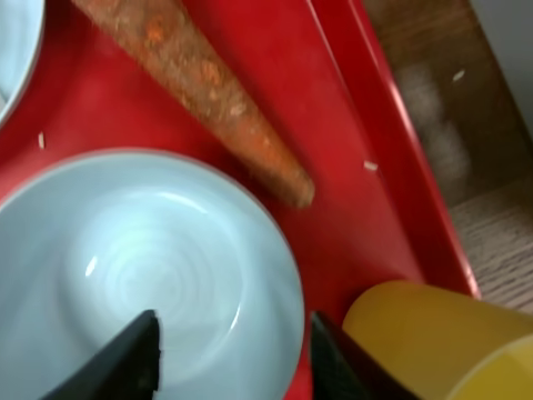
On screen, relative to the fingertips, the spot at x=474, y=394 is lower.
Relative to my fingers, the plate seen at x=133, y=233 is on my left.
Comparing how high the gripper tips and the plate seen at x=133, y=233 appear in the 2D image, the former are lower.
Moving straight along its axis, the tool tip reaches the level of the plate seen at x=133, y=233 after 2.8in.
